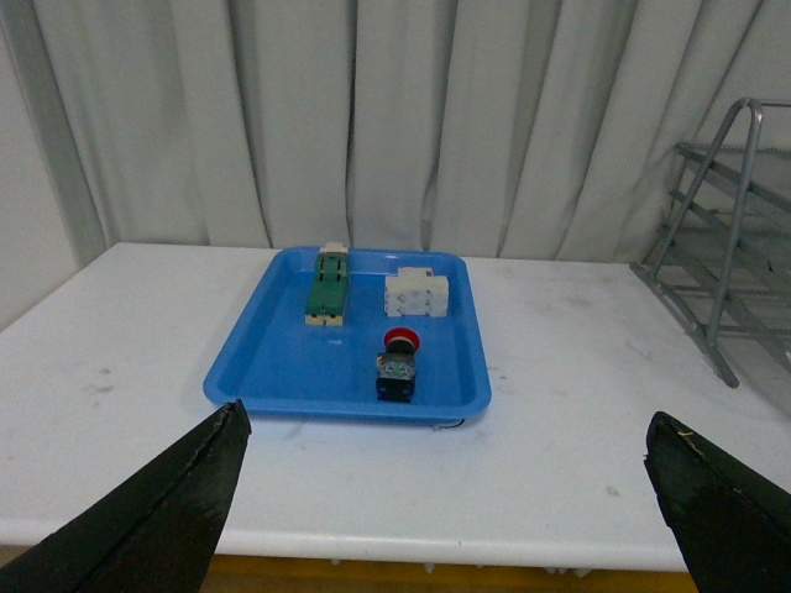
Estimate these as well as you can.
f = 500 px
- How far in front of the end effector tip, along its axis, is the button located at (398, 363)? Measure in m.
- 0.306 metres
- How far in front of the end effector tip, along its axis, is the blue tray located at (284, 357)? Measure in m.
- 0.353 metres
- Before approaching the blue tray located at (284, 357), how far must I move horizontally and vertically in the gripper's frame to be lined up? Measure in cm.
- 12.7 centimetres left / 24.6 centimetres down
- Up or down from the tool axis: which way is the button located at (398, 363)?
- down
